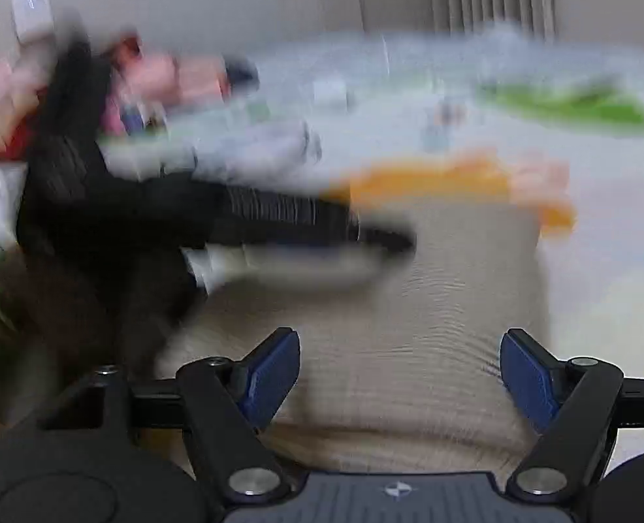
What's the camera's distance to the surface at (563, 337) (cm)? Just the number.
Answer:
23.3
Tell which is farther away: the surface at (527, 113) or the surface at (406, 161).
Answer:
surface at (527, 113)
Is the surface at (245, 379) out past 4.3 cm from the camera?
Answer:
Yes
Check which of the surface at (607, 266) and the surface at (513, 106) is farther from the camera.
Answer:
surface at (513, 106)
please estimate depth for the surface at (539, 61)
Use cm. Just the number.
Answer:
81.7
